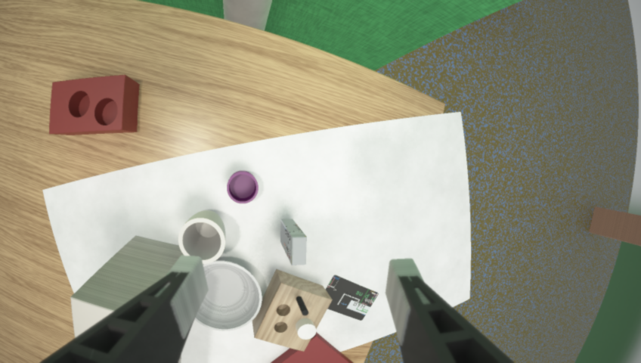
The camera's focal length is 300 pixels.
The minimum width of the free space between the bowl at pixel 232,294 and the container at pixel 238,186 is 73 millimeters.
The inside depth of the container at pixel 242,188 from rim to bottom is 25 millimeters.
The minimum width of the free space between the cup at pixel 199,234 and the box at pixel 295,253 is 70 millimeters.
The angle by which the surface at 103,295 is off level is 90°.
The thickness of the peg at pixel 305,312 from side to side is 8 millimeters.
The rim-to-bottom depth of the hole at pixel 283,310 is 19 millimeters.
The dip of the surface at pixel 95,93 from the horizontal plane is 0°.
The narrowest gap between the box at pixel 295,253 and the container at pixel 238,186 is 48 millimeters.
